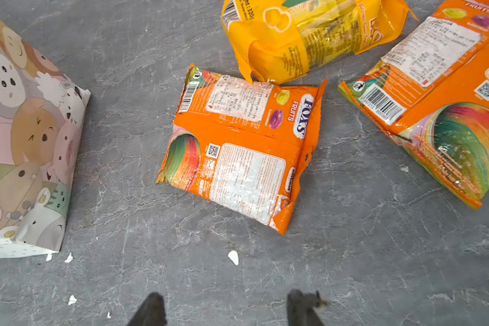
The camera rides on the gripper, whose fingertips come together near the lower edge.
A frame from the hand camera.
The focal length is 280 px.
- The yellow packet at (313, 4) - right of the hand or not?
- Yes.
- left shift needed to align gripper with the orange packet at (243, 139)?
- No.
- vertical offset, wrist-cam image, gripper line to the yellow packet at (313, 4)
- Up by 81 millimeters.
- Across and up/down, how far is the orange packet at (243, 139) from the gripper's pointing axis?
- Right by 23 millimeters, then down by 24 millimeters.
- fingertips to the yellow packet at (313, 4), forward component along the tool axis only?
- 221 millimeters.
